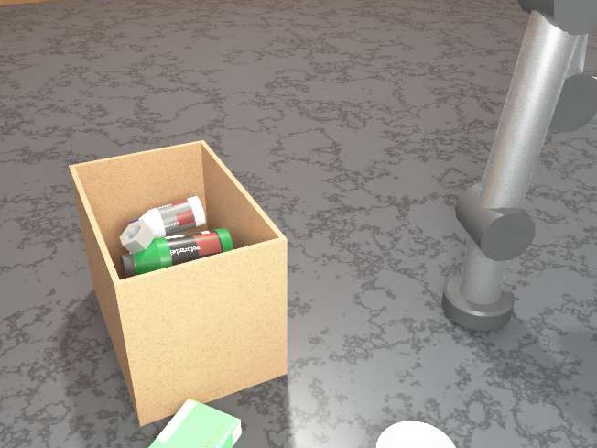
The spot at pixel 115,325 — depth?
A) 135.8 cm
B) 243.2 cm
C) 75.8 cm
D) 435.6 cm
C) 75.8 cm
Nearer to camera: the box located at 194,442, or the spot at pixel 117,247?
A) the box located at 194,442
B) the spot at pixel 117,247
A) the box located at 194,442
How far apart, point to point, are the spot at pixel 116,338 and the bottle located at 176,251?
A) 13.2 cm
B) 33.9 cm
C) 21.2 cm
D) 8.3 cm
A) 13.2 cm
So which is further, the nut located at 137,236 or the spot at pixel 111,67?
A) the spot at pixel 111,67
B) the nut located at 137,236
A) the spot at pixel 111,67
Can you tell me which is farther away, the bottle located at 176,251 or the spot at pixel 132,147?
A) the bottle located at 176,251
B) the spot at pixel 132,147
B) the spot at pixel 132,147
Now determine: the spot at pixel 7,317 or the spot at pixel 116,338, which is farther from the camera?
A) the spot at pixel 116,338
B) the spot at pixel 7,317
B) the spot at pixel 7,317
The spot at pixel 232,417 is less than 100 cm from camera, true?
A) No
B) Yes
B) Yes
